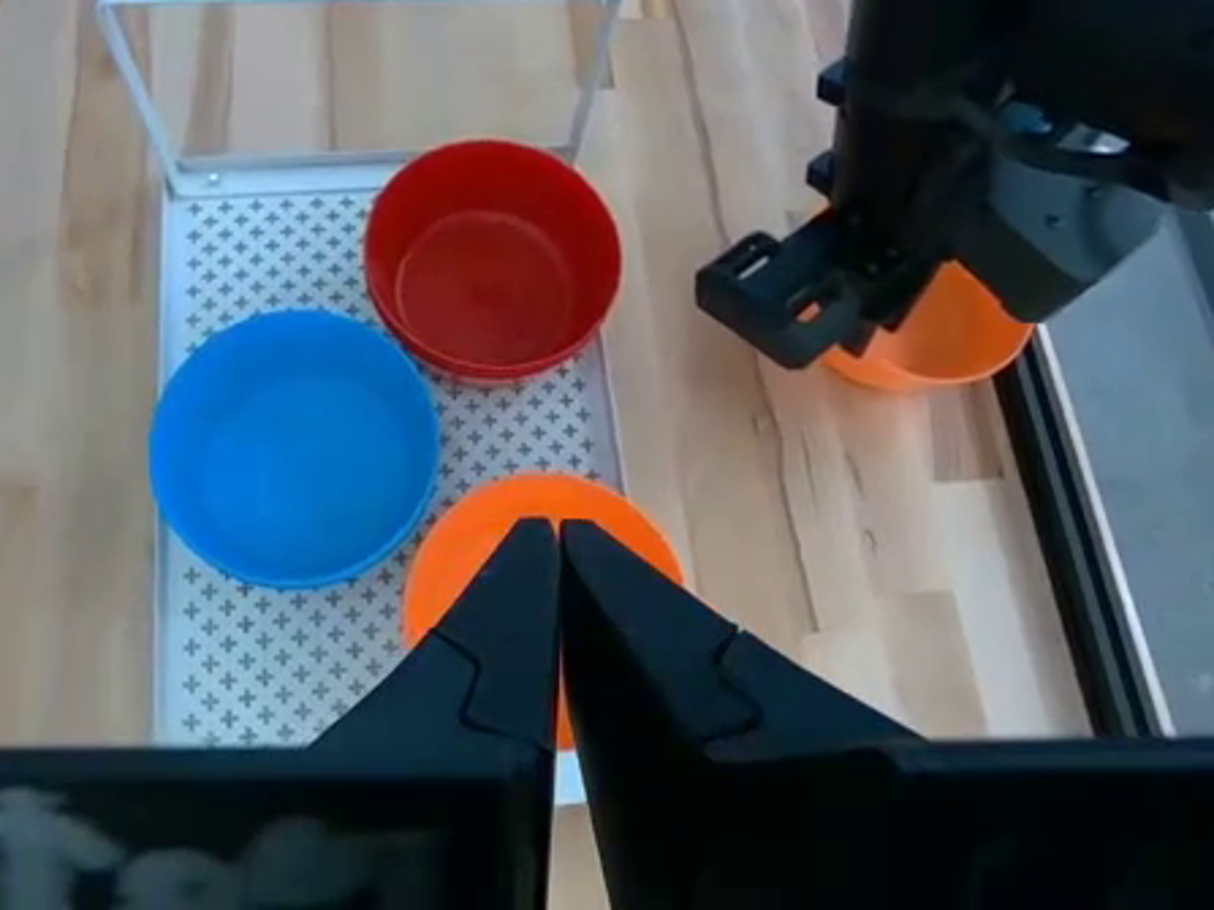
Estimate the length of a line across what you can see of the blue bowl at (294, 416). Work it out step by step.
Actual size ~ 12.2 cm
Edge pixels: (150, 449), (438, 449)
Size in pixels = 438 - 150 = 288 px
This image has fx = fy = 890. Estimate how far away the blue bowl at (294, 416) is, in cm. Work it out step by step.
Distance = focal length * actual size / size in pixels = 890 * 12.2 / 288 = 37.7 cm
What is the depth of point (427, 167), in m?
0.420
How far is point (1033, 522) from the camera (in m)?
0.453
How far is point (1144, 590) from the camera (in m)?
1.361
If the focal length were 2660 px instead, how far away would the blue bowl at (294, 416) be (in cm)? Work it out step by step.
Distance = focal length * actual size / size in pixels = 2660 * 12.2 / 288 = 112.7 cm
